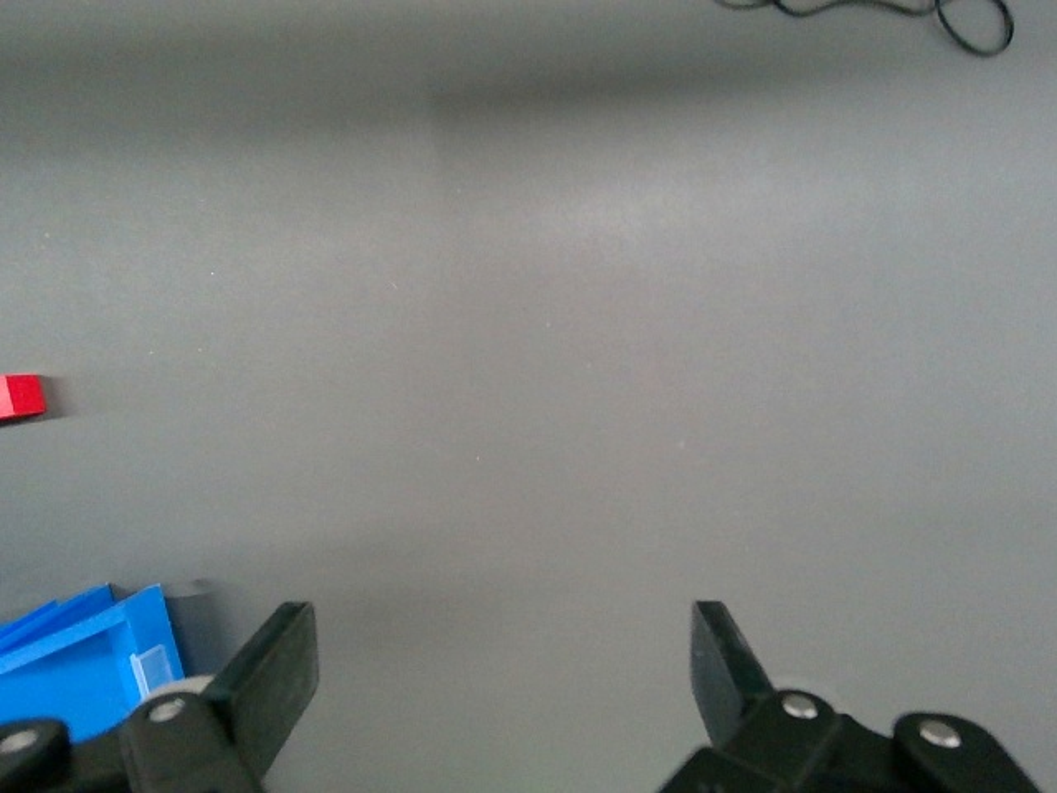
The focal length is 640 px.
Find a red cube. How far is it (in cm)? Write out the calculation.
Position in the image: (20, 389)
Opposite edges: (23, 374), (23, 417)
Size in pixels = 417 - 374 = 43 px
True size: about 3.9 cm
Depth = focal length * true size / size in pixels = 640 * 3.9 / 43 = 58.0 cm
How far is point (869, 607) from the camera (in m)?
0.626
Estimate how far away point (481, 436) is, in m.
0.600
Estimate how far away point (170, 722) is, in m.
0.102
